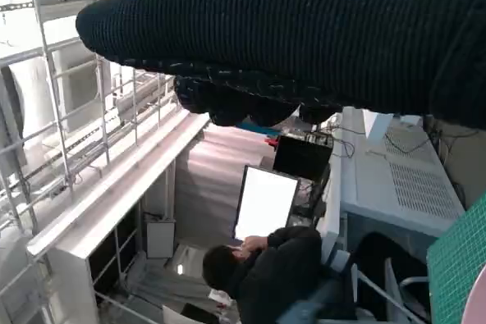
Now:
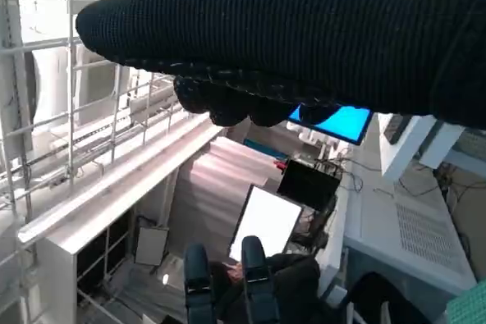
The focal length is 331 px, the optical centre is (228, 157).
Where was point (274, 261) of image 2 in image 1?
[276, 236]
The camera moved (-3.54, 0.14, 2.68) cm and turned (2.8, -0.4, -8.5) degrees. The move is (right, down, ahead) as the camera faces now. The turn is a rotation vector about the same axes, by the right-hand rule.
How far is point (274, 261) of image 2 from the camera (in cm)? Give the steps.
In image 1: (276, 236)
Lens distortion: small
Without the rotation = (276, 236) rotated by (-2.8, 0.4, 8.5) degrees = (265, 260)
Disparity in x = 265 - 274 = -9 px, too small to triangulate
Depth by eye ~ 156.4 cm
